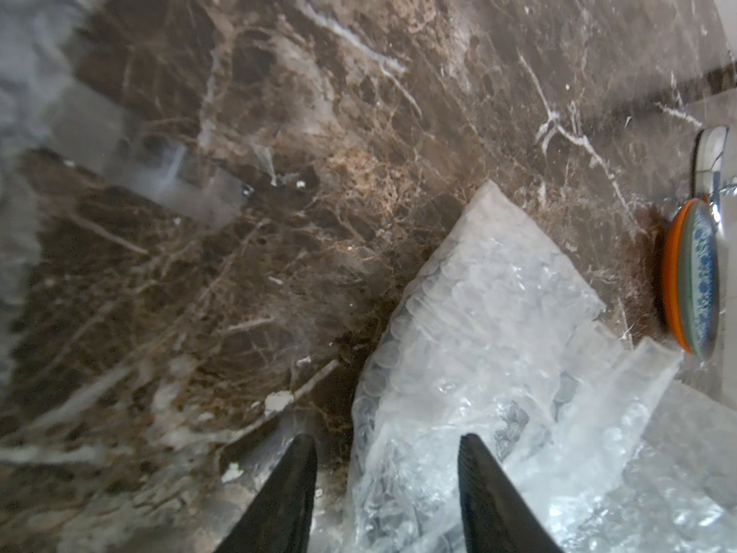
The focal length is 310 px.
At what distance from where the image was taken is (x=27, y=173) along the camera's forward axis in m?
0.076

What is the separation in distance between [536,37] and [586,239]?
12.9 centimetres

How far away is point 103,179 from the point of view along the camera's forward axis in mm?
83

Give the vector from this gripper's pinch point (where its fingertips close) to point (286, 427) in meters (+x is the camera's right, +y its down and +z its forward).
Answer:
(-0.033, -0.002, 0.013)

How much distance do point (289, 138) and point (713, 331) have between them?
475 mm

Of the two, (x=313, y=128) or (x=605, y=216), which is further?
(x=605, y=216)

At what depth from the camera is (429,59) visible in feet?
0.456

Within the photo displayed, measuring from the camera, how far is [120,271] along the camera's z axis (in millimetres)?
85

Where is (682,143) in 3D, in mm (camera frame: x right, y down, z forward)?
(357, -142, 333)

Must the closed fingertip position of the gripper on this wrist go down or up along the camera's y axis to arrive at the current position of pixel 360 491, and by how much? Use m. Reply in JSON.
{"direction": "down", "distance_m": 0.025}

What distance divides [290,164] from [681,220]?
1.197 ft

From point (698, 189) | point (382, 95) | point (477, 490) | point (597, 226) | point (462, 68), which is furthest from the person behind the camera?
point (698, 189)

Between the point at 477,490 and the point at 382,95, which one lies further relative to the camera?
the point at 382,95

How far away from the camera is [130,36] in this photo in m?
0.086

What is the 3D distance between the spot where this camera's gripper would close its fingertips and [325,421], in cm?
2.8

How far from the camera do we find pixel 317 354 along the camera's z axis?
4.46 inches

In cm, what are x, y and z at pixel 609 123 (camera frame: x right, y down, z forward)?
(19.1, -11.4, 23.5)

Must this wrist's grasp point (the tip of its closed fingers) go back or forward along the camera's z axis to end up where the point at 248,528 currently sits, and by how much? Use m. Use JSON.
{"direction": "back", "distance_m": 0.032}

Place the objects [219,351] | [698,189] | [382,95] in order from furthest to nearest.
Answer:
1. [698,189]
2. [382,95]
3. [219,351]

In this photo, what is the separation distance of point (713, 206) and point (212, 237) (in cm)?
52.3

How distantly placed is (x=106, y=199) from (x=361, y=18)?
0.107 m

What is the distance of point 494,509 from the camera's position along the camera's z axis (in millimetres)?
65

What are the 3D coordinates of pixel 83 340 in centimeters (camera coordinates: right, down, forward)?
(-7.2, 1.5, 8.2)

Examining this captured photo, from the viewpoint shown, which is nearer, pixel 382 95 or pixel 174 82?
pixel 174 82

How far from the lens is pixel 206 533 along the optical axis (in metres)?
0.096

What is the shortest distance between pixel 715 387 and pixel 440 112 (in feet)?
1.954

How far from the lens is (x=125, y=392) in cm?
8.6
